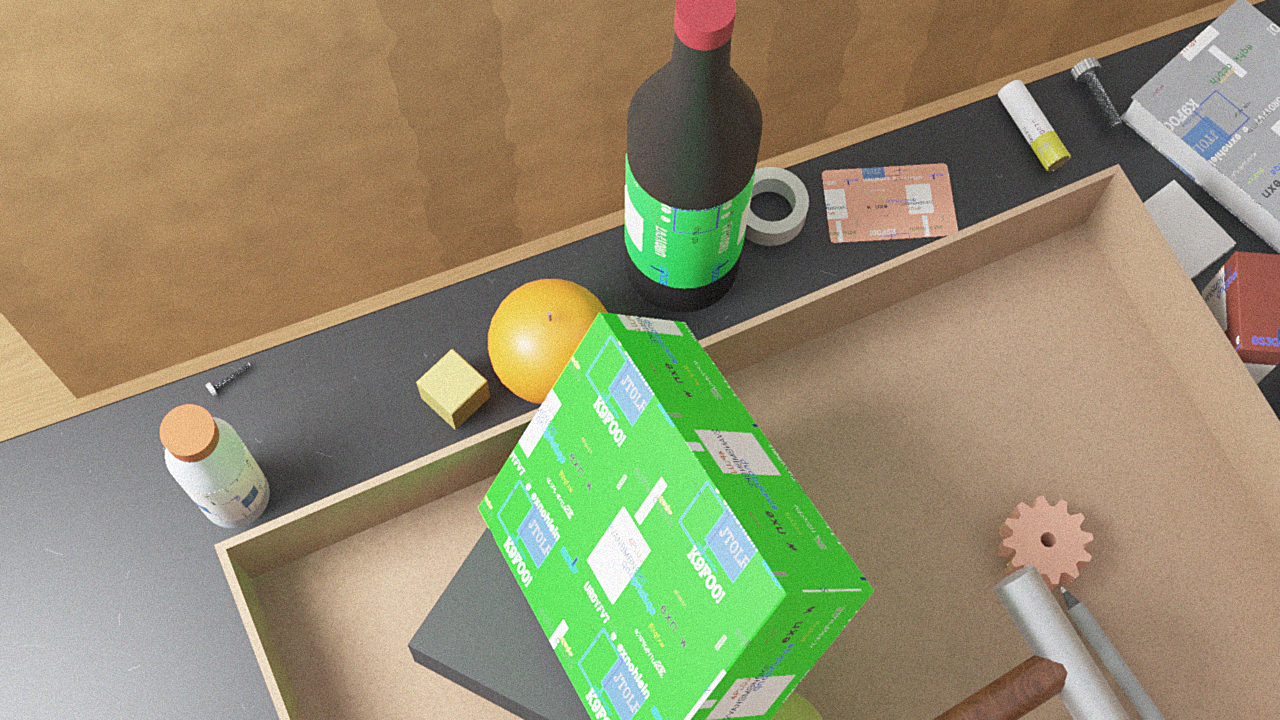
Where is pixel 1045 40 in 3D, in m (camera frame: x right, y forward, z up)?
(0.442, 1.815, 0.349)

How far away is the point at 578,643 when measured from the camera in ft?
2.983

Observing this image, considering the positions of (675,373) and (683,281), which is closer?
(675,373)

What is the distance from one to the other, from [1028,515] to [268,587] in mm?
467

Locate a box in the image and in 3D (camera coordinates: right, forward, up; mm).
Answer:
[667,536], at (14, 861, -91)

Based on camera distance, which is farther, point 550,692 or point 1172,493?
point 1172,493

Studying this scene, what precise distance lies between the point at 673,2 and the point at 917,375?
519 mm

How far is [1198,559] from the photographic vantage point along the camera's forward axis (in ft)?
3.387

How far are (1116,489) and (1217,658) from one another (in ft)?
0.387

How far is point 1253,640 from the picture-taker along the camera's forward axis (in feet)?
3.328

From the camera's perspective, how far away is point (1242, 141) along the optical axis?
43.71 inches

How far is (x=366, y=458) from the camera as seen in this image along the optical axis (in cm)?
105.1

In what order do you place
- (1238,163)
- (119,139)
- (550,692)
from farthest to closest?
1. (119,139)
2. (1238,163)
3. (550,692)

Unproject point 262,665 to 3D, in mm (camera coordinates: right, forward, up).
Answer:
(-210, 928, -170)

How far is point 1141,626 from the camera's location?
1.016 meters

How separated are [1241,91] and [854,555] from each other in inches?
16.48

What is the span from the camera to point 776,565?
2.654 feet

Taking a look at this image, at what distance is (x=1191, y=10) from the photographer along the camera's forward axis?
74.47 inches

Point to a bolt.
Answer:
(226, 379)
